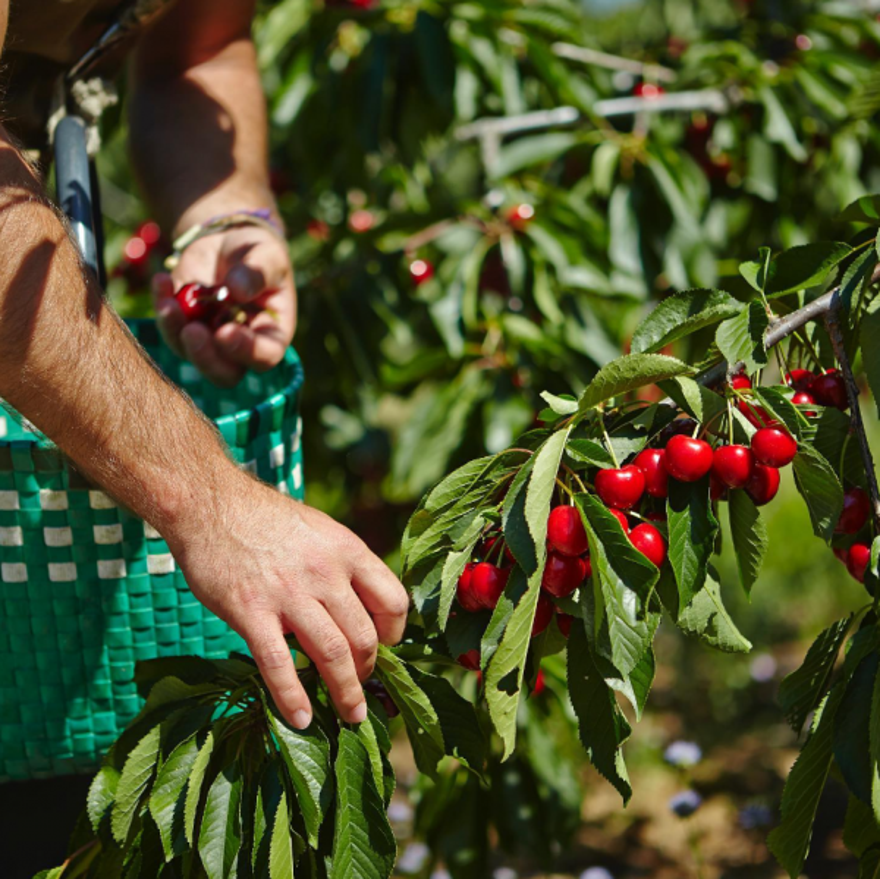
the spot at pixel x=3, y=631 or the cherry at x=566, y=531 farther away ... spot at pixel x=3, y=631
closest between the spot at pixel x=533, y=524 and the spot at pixel x=52, y=552 ... spot at pixel x=533, y=524
viewer distance to the green leaf at x=597, y=713 (centimetres) ... 77.3
